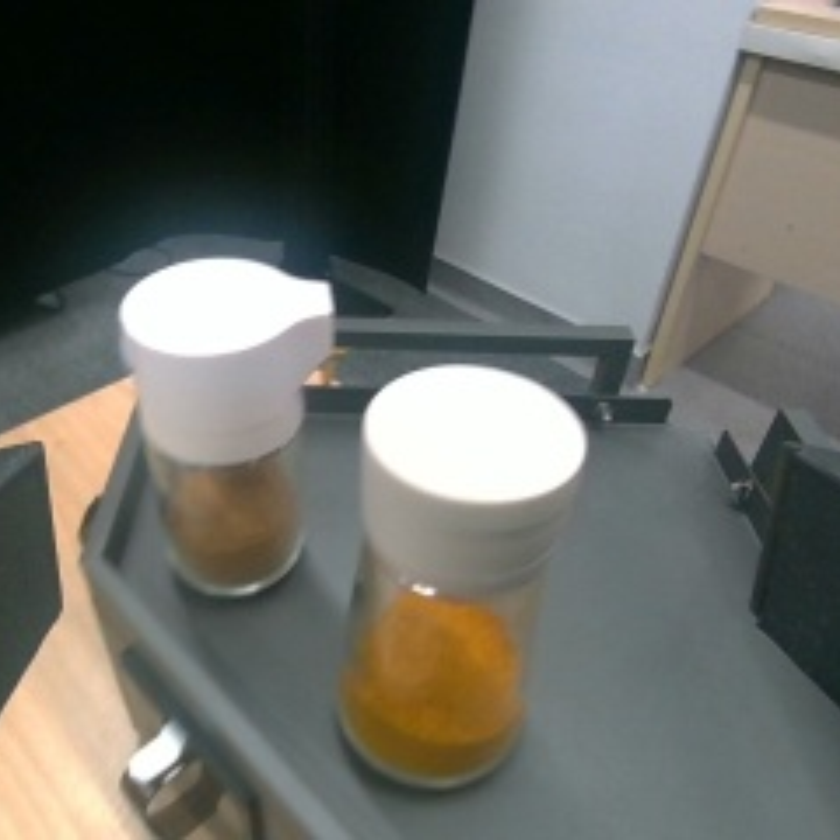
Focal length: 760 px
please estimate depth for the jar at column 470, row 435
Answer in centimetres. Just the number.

18.7

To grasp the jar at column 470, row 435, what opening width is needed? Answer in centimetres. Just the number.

4.8

